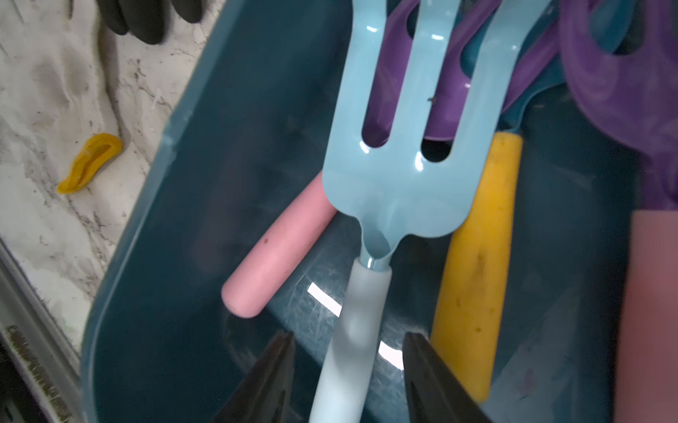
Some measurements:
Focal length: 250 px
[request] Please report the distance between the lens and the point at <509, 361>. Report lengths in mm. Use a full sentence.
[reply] In this image, the depth of the point at <509, 361> is roughly 113 mm.
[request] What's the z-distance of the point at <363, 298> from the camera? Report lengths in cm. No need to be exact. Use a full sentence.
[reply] Looking through the camera, the point at <363, 298> is about 10 cm away.
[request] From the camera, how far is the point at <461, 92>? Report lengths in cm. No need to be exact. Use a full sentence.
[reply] The point at <461, 92> is at a depth of 11 cm.
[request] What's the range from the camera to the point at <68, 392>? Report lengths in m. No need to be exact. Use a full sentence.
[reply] The range from the camera to the point at <68, 392> is 0.22 m.
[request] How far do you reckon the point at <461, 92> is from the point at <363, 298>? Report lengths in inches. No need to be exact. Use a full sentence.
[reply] The real-world distance between the point at <461, 92> and the point at <363, 298> is approximately 4 in.
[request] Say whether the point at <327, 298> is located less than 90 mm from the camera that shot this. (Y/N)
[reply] N.
